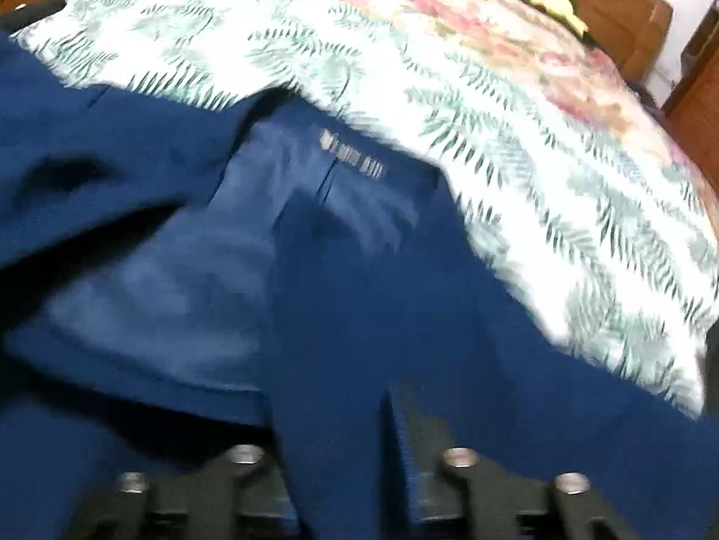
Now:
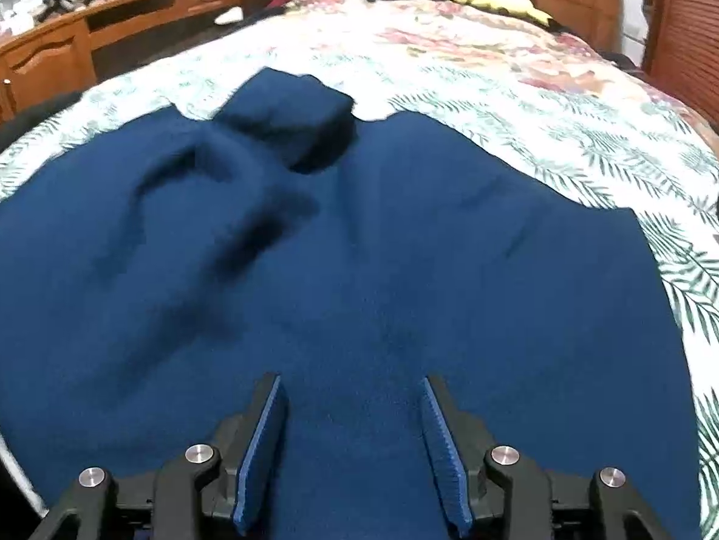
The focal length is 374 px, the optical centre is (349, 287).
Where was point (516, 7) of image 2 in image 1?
[556, 8]
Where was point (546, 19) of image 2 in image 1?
[582, 30]
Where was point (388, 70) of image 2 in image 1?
[412, 48]
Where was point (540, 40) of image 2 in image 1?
[571, 49]
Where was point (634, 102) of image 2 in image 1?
[655, 159]
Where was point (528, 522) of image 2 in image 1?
on the gripper
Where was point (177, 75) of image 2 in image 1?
out of view
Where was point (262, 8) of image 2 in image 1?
out of view
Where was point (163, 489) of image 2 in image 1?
on the gripper
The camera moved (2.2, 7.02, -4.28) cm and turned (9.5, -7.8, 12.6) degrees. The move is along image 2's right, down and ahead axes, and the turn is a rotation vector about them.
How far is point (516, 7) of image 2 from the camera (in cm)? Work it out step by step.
Match in image 1: (556, 8)
Lens distortion: too large to triangulate
Estimated depth ~ 114.6 cm
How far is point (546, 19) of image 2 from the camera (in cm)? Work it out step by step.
Match in image 1: (582, 30)
Lens distortion: too large to triangulate
Estimated depth ~ 111.2 cm
